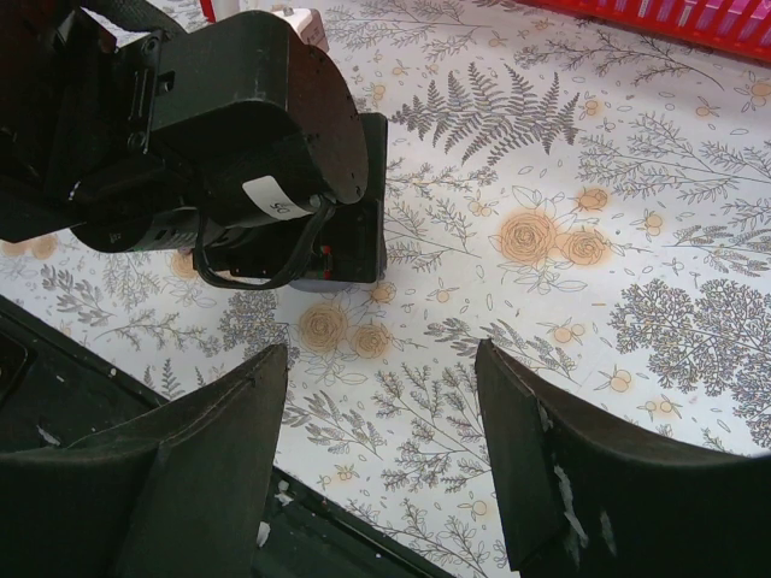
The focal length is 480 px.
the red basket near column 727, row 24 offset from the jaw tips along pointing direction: 28cm
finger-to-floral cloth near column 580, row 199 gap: 27cm
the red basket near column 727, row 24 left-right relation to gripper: right
